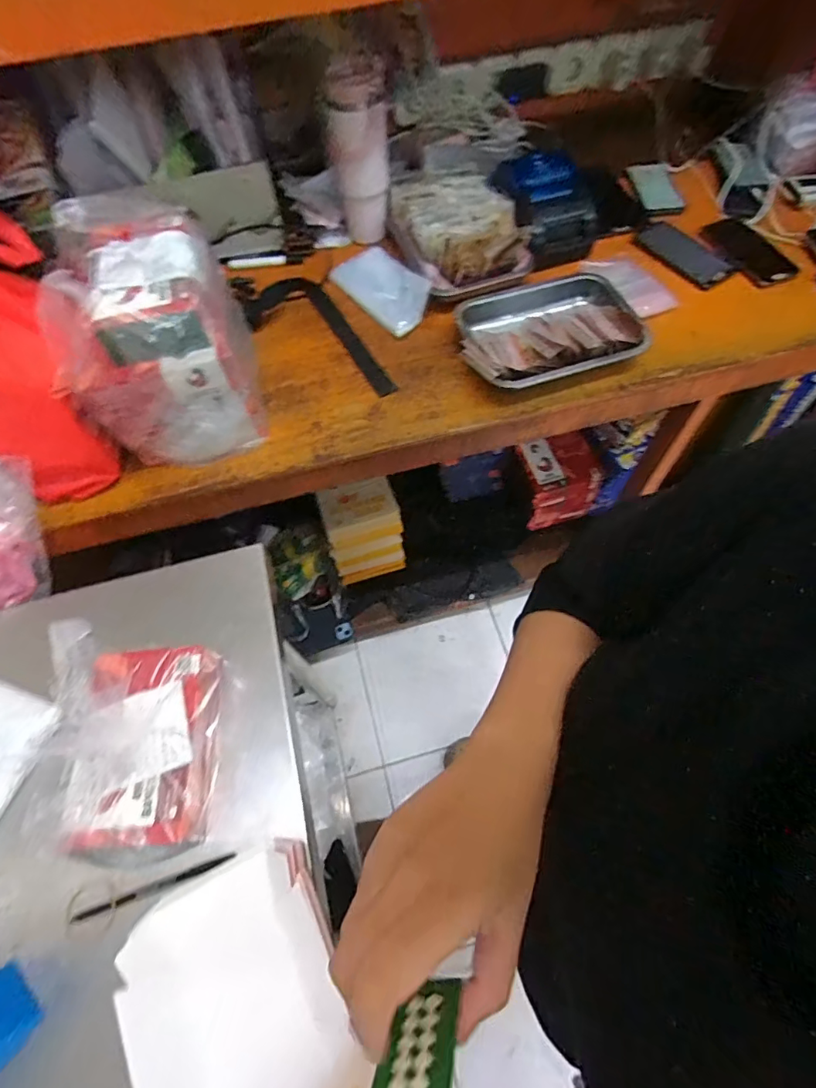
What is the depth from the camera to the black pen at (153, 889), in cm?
46.5
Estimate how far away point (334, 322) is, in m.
0.794
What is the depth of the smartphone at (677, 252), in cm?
87.7
